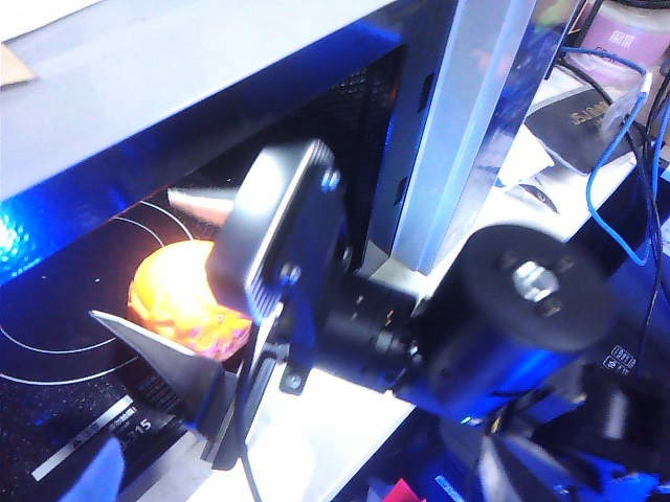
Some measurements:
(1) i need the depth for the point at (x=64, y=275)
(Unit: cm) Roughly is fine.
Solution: Somewhere near 34 centimetres.
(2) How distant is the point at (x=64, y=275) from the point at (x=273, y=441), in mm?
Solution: It's about 192 millimetres.
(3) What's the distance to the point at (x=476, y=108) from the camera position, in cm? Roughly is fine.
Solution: Its depth is about 26 centimetres.
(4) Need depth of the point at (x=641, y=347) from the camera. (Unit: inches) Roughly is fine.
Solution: About 26 inches from the camera.
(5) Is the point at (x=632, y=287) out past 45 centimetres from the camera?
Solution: Yes
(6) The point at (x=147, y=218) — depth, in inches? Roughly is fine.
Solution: Estimated at 15 inches.
